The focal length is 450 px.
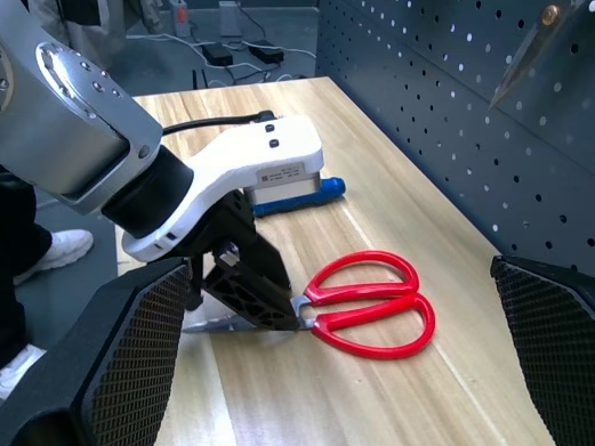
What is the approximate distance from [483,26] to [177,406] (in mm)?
335

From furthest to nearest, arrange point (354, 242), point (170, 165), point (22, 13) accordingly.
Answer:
point (354, 242)
point (170, 165)
point (22, 13)

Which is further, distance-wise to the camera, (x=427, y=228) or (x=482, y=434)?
(x=427, y=228)

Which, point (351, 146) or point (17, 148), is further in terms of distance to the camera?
point (351, 146)

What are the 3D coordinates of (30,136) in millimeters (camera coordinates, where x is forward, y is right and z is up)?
(181, -108, 35)

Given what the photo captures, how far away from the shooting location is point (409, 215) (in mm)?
396

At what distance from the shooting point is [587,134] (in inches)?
10.47

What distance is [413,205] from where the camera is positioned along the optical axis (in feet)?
1.33

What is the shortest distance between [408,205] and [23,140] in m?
0.31

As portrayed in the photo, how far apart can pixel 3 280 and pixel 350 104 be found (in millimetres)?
782

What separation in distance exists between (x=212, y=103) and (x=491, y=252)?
1.196ft

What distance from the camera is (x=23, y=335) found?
3.166 ft

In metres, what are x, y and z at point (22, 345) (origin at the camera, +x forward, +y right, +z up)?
(0.962, -0.597, -0.265)

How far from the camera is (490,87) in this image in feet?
1.11

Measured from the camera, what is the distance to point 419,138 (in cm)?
44.6

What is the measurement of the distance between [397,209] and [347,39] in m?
0.27

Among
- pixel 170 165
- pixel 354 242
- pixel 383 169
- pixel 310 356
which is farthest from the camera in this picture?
pixel 383 169

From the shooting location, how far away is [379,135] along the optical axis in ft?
1.66

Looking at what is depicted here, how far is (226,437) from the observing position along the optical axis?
0.24 meters

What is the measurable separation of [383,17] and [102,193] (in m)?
0.38

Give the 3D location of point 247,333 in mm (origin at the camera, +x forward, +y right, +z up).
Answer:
(294, -33, -73)

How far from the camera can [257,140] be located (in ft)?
0.76

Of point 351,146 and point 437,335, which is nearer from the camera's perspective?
point 437,335
